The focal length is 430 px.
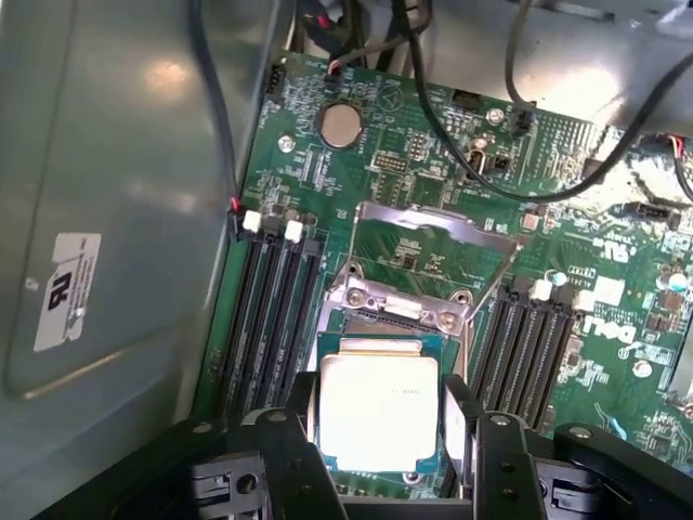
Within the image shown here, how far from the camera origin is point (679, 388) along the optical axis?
20.5 centimetres

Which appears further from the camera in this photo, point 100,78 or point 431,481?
point 431,481

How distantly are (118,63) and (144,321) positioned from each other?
0.09 meters

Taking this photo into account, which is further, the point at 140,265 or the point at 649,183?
the point at 649,183

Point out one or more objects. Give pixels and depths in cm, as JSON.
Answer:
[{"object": "cpu", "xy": [377, 407], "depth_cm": 14.1}, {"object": "metal load plate", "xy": [429, 248], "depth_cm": 21.1}]

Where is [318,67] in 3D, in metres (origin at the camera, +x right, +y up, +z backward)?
(-0.013, 0.097, -0.209)

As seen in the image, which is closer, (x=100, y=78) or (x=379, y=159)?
(x=100, y=78)

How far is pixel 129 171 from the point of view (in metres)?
0.12

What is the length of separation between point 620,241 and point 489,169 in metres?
0.07

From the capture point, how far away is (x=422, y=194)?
210 mm

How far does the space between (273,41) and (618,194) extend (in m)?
0.18

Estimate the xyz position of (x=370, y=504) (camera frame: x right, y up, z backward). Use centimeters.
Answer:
(0.5, -4.4, -7.7)

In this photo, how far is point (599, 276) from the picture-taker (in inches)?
8.11

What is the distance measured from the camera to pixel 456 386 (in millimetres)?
137

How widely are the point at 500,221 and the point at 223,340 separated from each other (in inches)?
6.02

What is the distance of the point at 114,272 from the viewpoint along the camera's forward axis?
128mm

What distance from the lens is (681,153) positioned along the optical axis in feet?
0.60

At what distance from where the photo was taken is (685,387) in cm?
20.4
